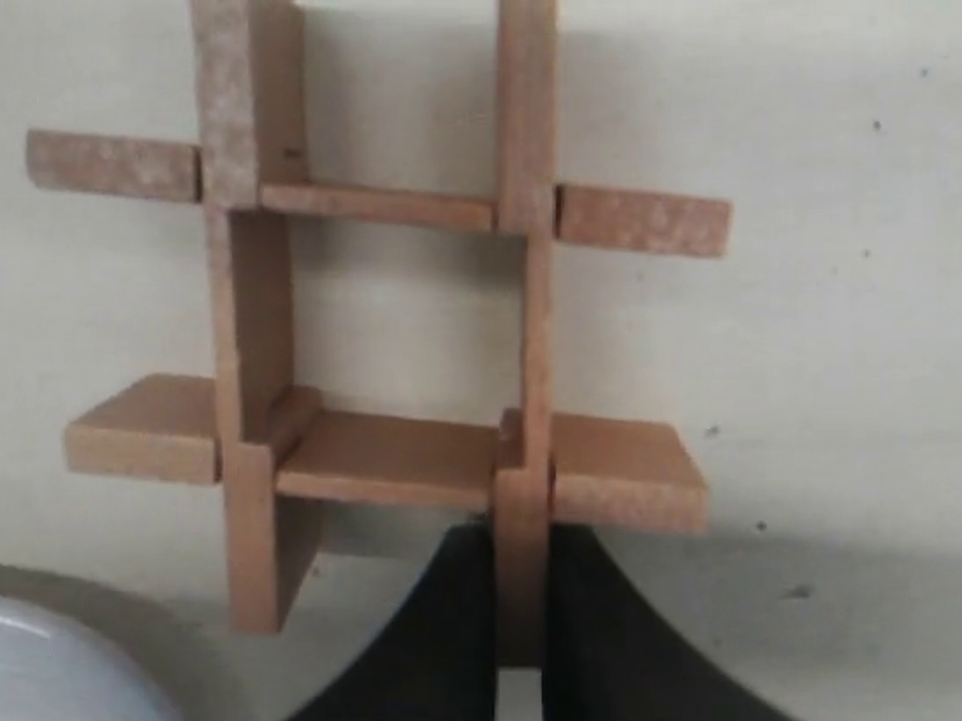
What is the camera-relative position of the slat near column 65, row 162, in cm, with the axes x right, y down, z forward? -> (-4.5, -2.4, 9.4)
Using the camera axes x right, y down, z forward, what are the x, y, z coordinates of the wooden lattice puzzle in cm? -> (-2.8, 0.5, 10.0)
